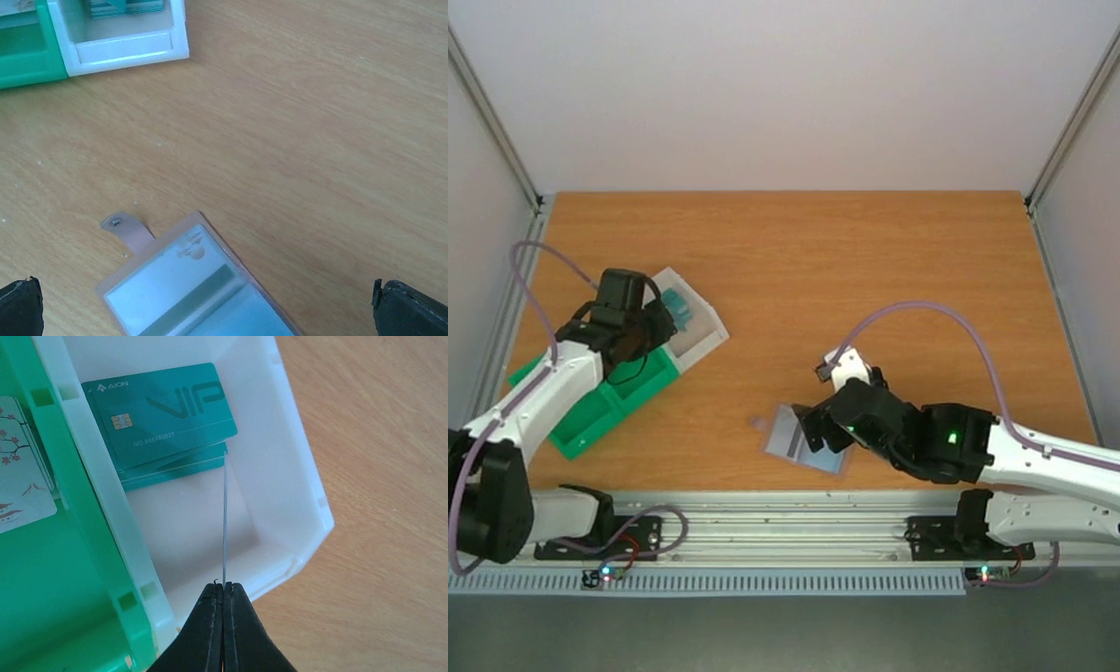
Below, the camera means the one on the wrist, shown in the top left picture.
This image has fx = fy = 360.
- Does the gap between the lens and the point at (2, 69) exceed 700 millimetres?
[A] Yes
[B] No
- B
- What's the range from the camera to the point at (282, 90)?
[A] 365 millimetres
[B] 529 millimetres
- A
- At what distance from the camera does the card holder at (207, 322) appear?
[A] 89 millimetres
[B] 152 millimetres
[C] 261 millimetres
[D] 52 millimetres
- C
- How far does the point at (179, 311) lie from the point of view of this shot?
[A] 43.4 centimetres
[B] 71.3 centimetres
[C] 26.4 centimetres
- C
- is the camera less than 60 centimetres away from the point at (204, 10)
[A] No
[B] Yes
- B
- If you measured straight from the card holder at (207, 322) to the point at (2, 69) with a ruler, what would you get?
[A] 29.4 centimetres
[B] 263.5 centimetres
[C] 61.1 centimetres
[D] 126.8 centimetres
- A
